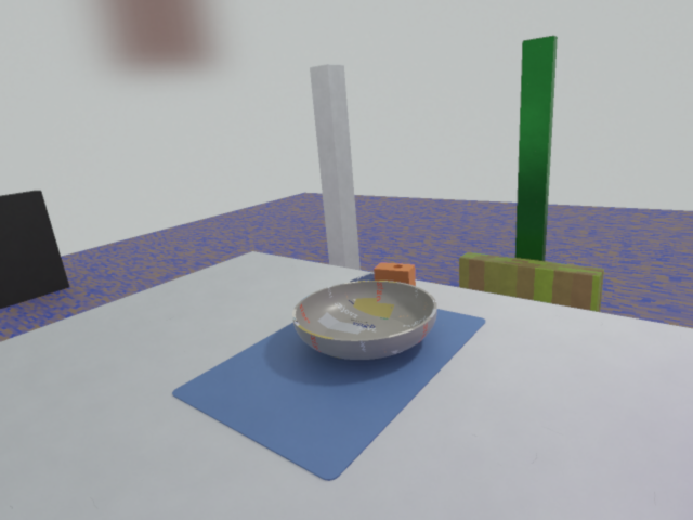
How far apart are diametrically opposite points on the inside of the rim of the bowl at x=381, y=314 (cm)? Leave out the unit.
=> 19
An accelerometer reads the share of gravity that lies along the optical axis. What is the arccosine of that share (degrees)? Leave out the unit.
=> 72
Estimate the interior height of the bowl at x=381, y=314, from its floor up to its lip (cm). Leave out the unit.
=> 4
